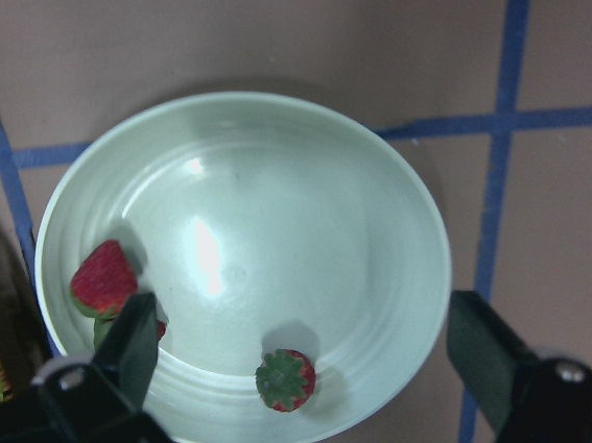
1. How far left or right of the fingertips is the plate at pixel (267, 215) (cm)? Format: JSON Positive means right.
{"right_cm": -1.3}
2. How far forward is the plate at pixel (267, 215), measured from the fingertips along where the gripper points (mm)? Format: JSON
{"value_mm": 83}
